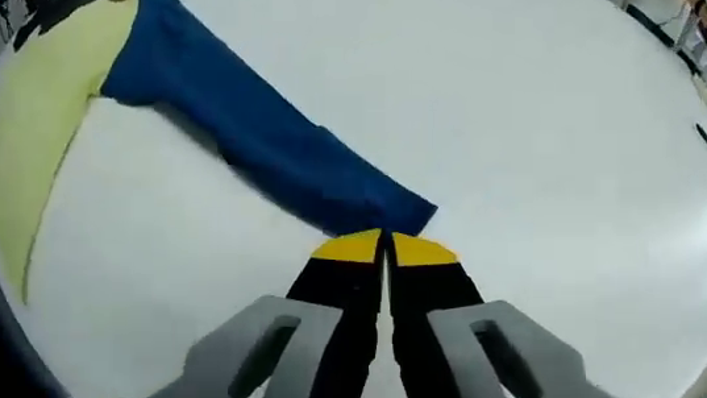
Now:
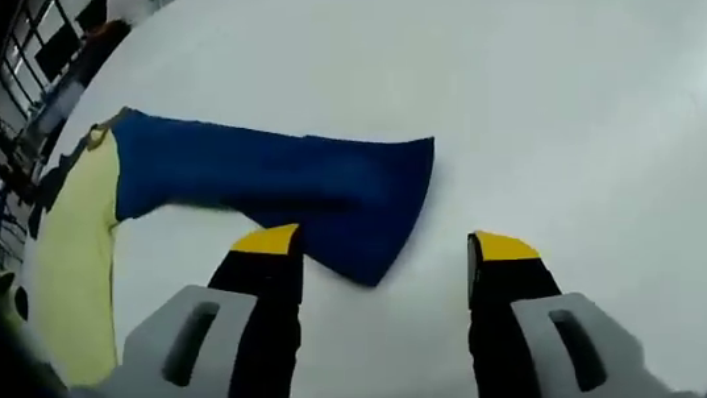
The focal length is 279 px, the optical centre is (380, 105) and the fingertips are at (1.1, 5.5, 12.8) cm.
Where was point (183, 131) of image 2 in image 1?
[209, 47]
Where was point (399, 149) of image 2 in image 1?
[403, 194]
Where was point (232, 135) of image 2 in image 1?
[253, 82]
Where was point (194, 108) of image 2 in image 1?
[225, 24]
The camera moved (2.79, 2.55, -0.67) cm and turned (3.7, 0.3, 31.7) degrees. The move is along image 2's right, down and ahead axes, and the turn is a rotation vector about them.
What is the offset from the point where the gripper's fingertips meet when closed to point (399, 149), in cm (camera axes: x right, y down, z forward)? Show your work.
Same point in image 1: (403, 194)
Lens distortion: small
Without the rotation = (403, 194) rotated by (-3.7, -0.3, -31.7) degrees = (451, 188)
Shift in x = 451 - 399 = 52 px
Pixels from centre = 451 - 380 = 71 px
Depth = (focal length * move right - pixels from centre * move ahead) / shift = (279 * 2.79 - 71 * (-0.67)) / 52 = (778.41 - (-47.57)) / 52 = 825.98 / 52 = 15.9 cm
Right of the camera = (x - centre x) * depth / focal length = (399 - 380) * 15.9 / 279 = 1.1 cm
Down from the camera = (y - centre y) * depth / focal length = (149 - 105) * 15.9 / 279 = 2.5 cm
Offset = (right, down, depth) - fingertips = (1.1, 2.5, 15.9) - (1.1, 5.5, 12.8) = (0.0, -3.0, 3.1) cm
Between the fingers? no
